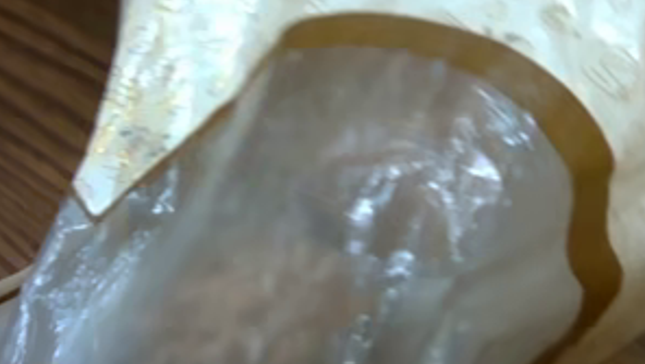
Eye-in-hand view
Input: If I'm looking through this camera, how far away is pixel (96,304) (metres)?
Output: Close to 0.104 metres.
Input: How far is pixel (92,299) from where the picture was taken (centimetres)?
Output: I'd say 10.4 centimetres.
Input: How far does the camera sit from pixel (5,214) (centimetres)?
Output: Estimated at 18.6 centimetres.
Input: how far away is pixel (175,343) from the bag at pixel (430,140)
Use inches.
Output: About 1.7 inches, straight-line.
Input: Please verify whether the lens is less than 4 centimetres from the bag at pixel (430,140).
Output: no
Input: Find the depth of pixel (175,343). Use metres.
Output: That's 0.096 metres.
